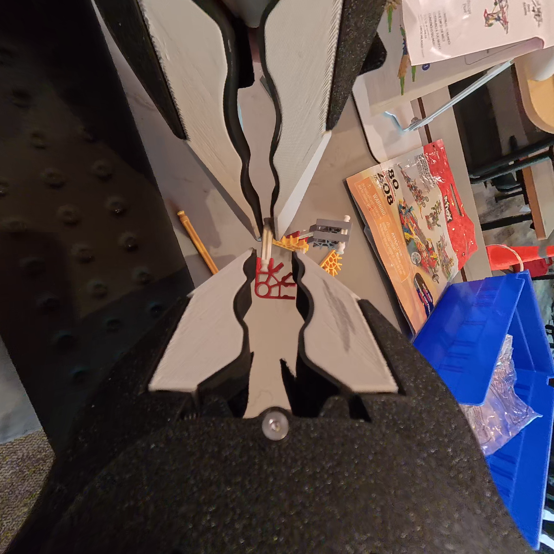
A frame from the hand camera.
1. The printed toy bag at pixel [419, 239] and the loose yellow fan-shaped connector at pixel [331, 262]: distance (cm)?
Somewhere around 21.1 cm.
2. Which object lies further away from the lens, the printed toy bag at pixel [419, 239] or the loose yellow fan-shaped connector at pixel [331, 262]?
The printed toy bag is deeper.
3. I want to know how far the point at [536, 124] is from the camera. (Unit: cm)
24.2 cm from the camera.
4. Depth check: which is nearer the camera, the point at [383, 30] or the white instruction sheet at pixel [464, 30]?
Closer: the white instruction sheet at pixel [464, 30]
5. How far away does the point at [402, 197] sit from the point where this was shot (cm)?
Approximately 36.7 cm.
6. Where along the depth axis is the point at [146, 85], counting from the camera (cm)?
I'd say 8.7 cm.
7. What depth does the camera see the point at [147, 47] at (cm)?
The depth is 8.0 cm.
